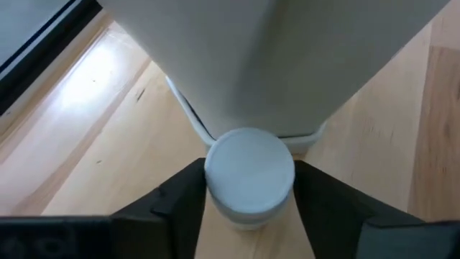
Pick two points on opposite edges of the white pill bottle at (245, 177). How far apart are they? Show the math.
Actual size ≈ 3.6 cm
Opposite edges: (217, 206), (281, 142)
Size in pixels = √((281 - 217)² + (206 - 142)²) = 91 px
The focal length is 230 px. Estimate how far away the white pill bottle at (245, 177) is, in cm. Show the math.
Depth = focal length × actual size / size in pixels = 230 × 3.6 / 91 = 9.1 cm
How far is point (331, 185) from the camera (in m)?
0.078
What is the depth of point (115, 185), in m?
0.166
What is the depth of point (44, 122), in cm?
19.5
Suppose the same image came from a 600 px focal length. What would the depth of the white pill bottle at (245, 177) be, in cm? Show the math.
Depth = focal length × actual size / size in pixels = 600 × 3.6 / 91 = 23.7 cm
